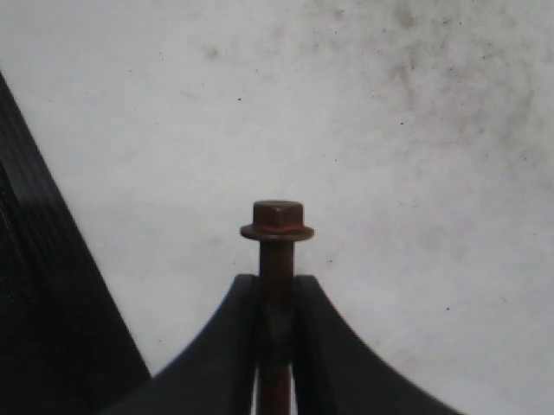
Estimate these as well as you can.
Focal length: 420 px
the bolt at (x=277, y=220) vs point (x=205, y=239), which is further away point (x=205, y=239)
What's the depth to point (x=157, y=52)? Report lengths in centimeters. 27.2 centimetres
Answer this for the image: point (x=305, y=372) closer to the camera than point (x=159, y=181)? yep
